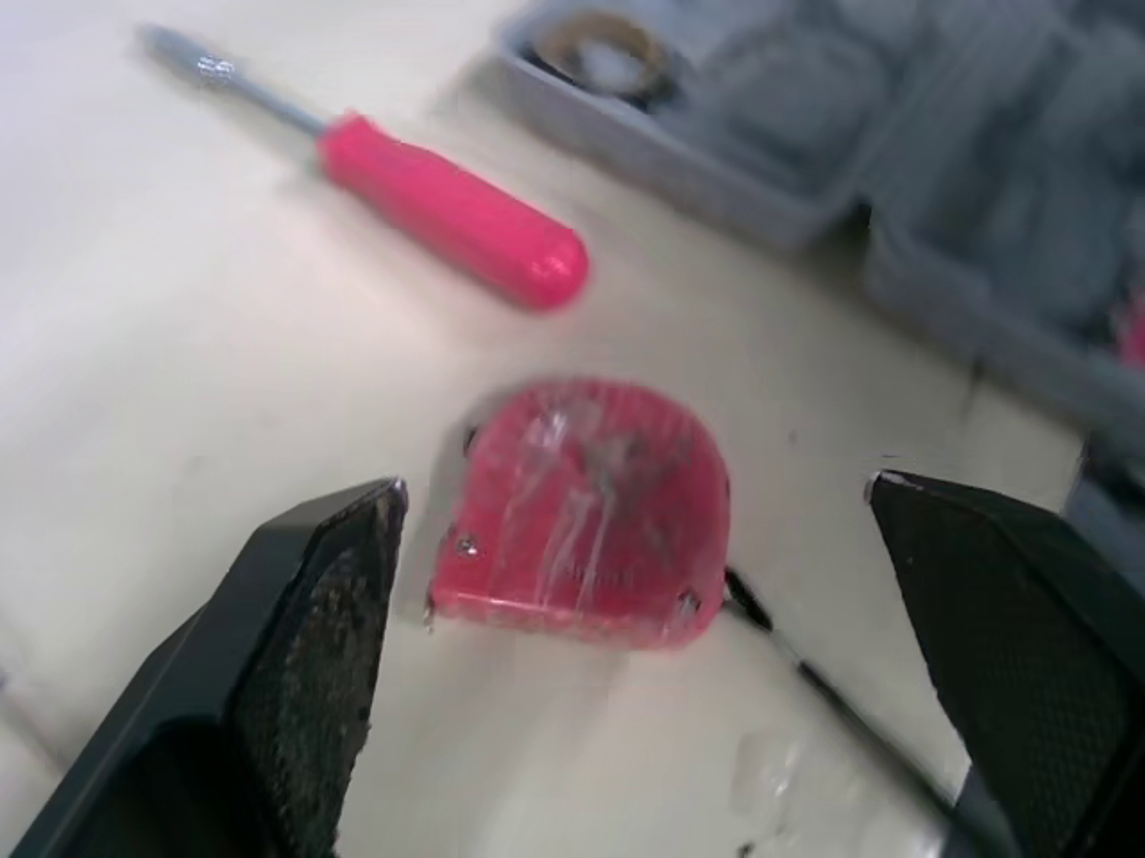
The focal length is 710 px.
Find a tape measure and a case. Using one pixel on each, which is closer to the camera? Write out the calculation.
Tape measure: at (582, 508), depth ≈ 14.3 cm
Case: at (805, 106), depth ≈ 20.7 cm
Comparison: 14.3 < 20.7
Closer to the camera: tape measure
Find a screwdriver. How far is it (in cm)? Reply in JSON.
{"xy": [448, 208], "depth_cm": 18.0}
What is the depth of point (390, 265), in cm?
18.2
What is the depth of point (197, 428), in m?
0.158
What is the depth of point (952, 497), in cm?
8.3
